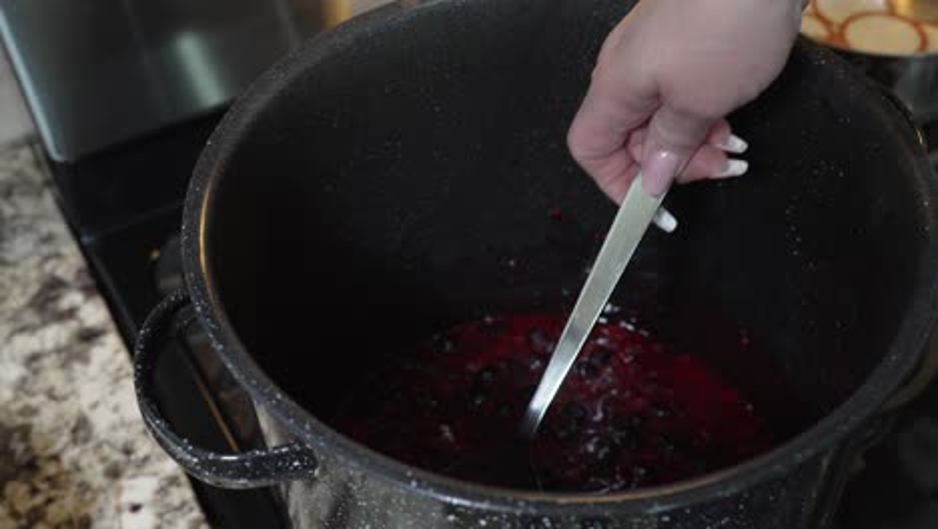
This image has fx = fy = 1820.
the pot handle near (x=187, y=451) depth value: 82.3 centimeters
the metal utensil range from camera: 97.4 centimeters
